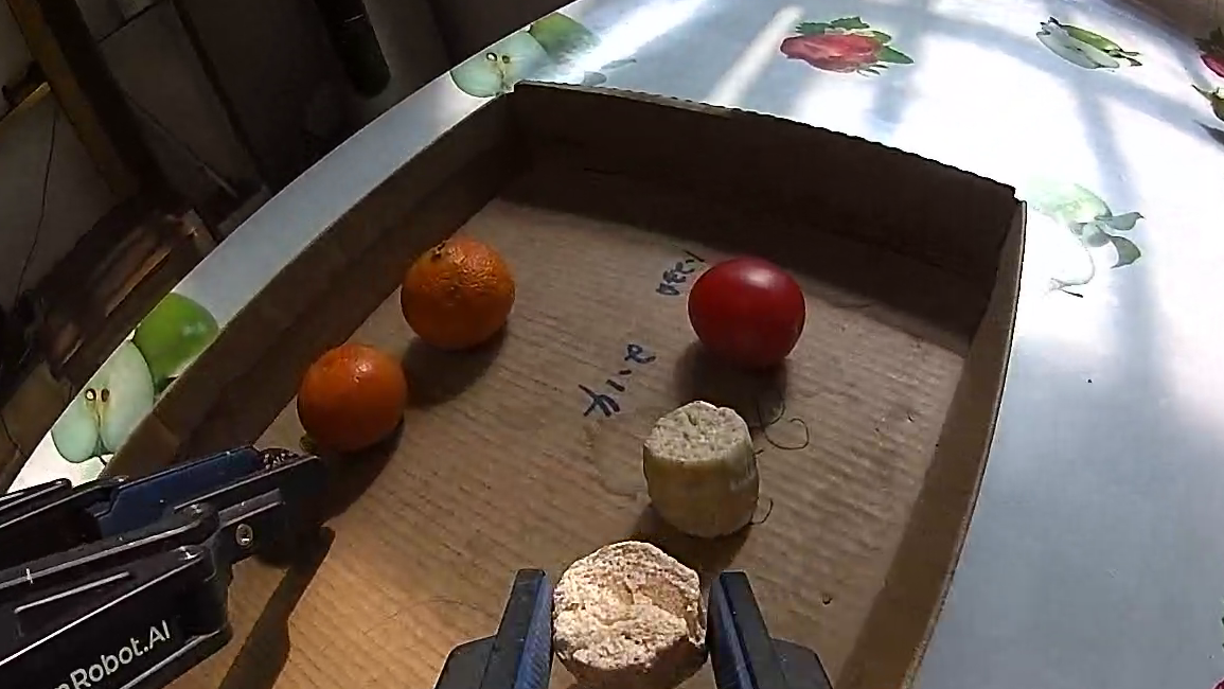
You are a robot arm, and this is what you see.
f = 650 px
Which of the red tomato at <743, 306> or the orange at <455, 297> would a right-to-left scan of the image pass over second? the orange
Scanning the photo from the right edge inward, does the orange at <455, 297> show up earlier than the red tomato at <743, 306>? no
